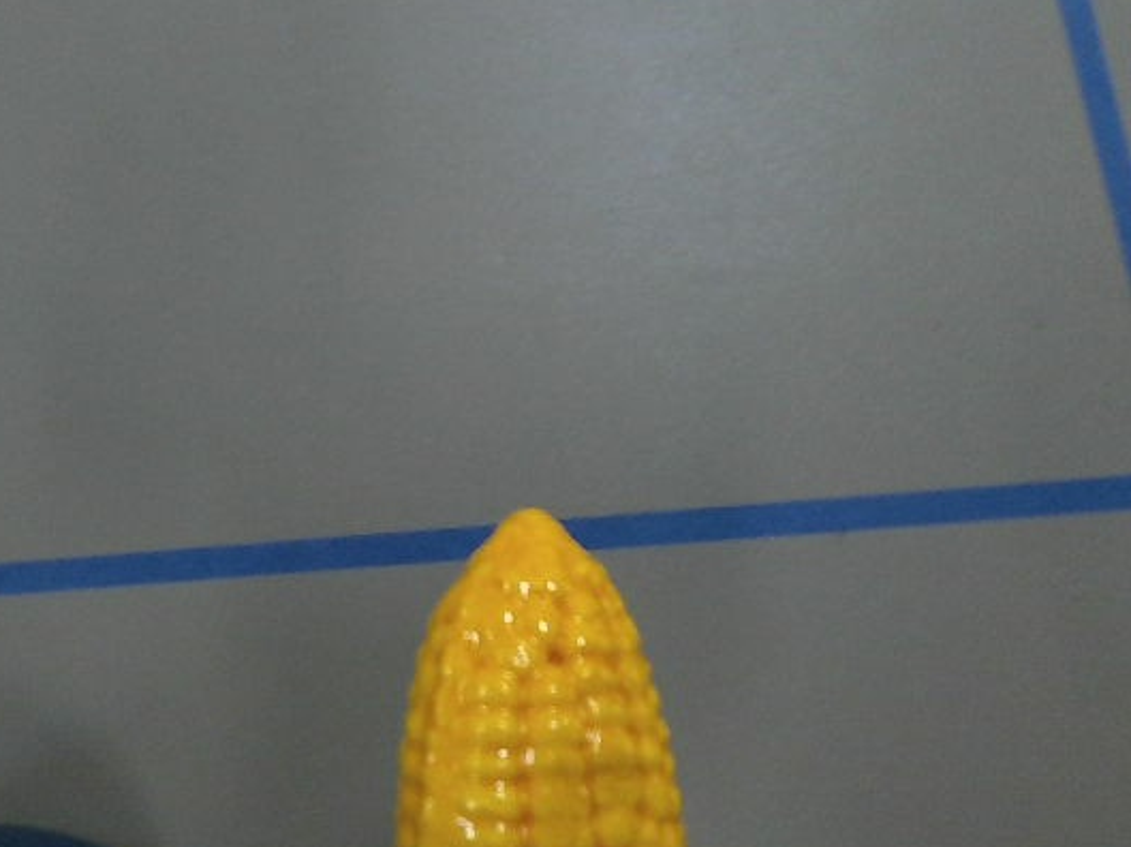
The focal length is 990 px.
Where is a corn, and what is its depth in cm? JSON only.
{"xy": [541, 801], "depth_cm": 12.9}
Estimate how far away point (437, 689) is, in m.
0.143
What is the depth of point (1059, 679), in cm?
27.4
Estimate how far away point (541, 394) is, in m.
0.302
